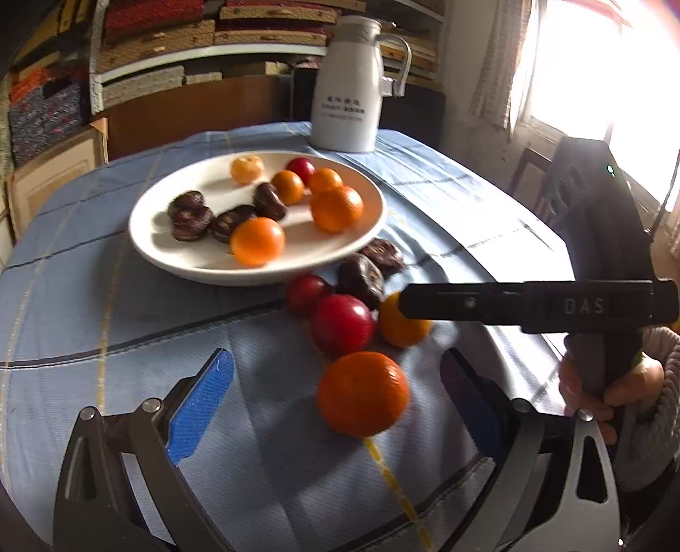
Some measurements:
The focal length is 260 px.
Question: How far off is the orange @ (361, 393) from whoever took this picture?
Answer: Roughly 10.9 centimetres

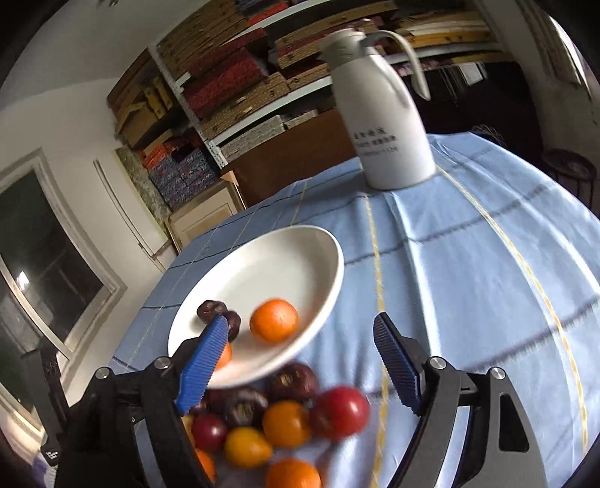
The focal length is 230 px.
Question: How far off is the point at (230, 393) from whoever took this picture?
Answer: Roughly 16.0 centimetres

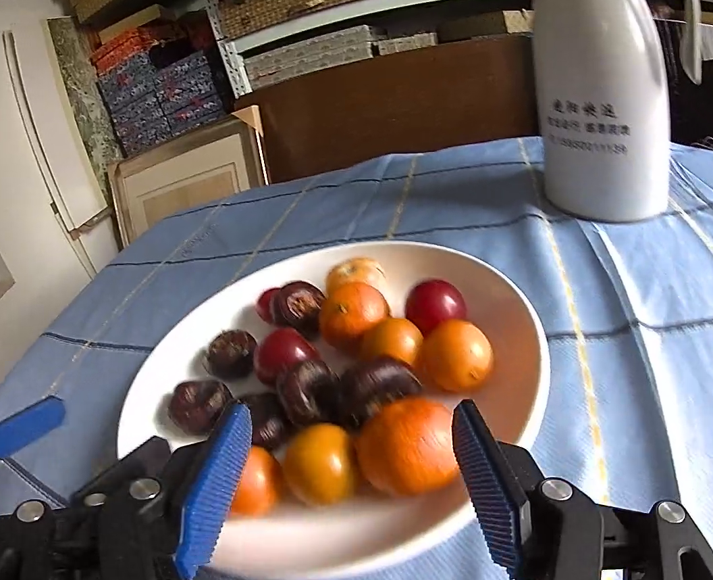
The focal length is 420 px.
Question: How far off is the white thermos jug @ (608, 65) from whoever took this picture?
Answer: Roughly 26.6 centimetres

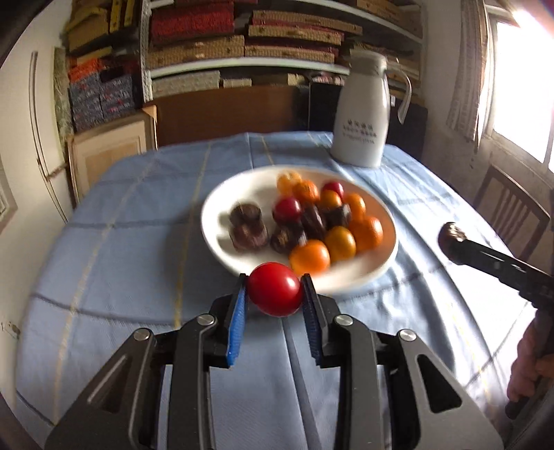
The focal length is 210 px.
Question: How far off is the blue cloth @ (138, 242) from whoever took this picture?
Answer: Roughly 26.0 centimetres

